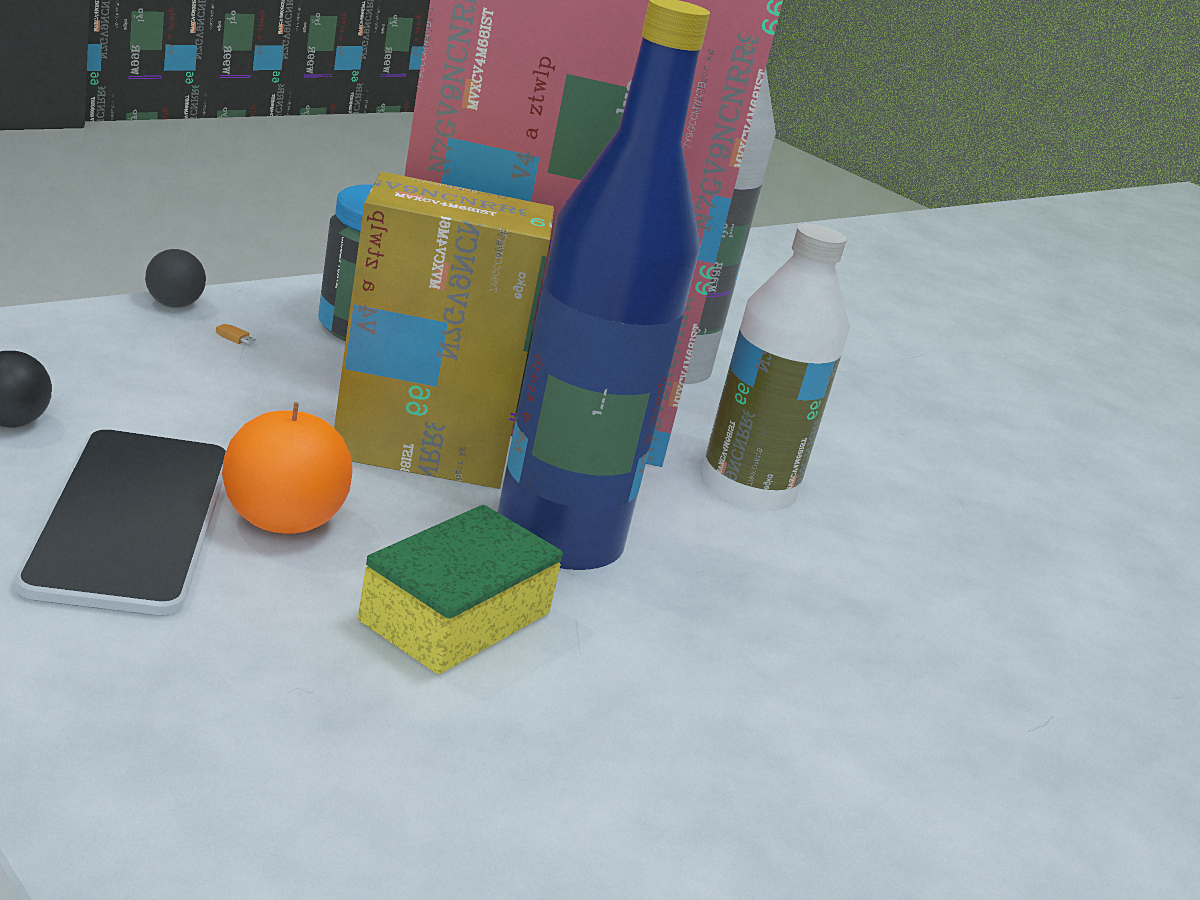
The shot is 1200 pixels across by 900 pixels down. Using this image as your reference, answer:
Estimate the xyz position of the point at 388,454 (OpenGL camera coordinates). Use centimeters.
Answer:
(-12.5, -0.3, -84.2)

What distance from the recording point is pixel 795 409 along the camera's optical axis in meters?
0.865

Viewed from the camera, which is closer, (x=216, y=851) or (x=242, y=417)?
(x=216, y=851)

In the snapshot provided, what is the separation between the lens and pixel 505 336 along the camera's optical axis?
2.646 feet

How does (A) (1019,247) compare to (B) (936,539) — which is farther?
(A) (1019,247)

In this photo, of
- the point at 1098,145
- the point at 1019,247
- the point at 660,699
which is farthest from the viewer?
the point at 1098,145

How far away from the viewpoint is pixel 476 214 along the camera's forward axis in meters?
0.789

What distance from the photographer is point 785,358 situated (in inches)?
33.44

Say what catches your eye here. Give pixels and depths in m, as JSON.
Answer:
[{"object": "sponge", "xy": [458, 587], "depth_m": 0.682}, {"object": "box", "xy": [440, 327], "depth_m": 0.804}]

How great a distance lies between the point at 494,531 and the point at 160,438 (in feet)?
0.701

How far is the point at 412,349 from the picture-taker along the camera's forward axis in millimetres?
811

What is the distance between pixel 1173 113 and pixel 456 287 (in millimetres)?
3416

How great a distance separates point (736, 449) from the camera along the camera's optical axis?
884 millimetres

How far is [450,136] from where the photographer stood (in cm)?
82.9

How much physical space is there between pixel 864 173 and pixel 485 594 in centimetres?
397.6

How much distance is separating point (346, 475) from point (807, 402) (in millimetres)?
286

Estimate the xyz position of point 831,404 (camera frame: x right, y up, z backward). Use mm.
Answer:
(173, 34, -1066)

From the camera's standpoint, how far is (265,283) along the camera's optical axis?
104.8cm
